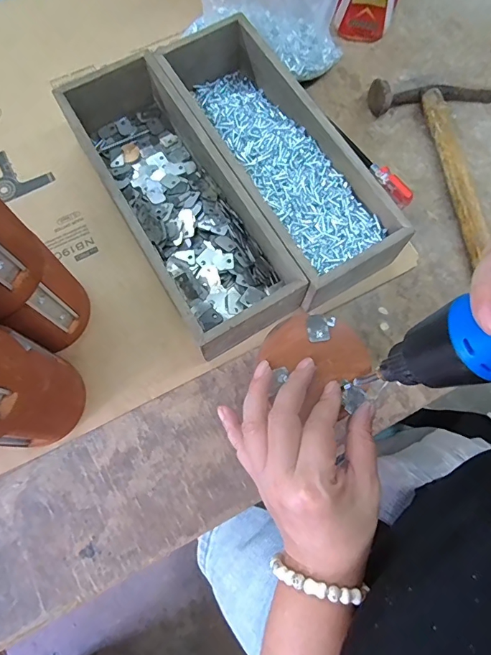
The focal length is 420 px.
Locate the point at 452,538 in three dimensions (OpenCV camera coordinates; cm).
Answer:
(10.1, 10.3, 20.6)

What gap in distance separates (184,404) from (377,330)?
0.19 m

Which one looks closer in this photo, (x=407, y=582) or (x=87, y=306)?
(x=407, y=582)

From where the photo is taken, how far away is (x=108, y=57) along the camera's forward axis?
48.1 centimetres

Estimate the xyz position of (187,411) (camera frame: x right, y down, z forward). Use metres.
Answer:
(-0.052, 0.076, 0.380)

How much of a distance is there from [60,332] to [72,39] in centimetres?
35.9

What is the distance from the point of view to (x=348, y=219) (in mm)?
380

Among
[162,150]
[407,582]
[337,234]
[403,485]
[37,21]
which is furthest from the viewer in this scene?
[37,21]

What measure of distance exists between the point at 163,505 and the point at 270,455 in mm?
154

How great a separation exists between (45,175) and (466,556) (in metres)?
0.47

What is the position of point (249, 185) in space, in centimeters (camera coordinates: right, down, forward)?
(0.3, -12.0, 35.7)

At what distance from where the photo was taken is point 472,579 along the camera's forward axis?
7.12 inches

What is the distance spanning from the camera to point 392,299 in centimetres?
41.2

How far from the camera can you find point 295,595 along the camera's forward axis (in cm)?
24.8

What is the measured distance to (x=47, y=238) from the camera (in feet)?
1.35

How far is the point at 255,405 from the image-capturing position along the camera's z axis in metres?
0.27

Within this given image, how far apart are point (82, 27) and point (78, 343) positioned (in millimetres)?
378

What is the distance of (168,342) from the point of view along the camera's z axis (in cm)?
39.0

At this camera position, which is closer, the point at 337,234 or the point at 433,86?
the point at 337,234

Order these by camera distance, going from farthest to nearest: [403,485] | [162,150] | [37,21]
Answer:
[37,21]
[162,150]
[403,485]

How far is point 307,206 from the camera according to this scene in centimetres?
38.9

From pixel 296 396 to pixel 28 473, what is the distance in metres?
0.26
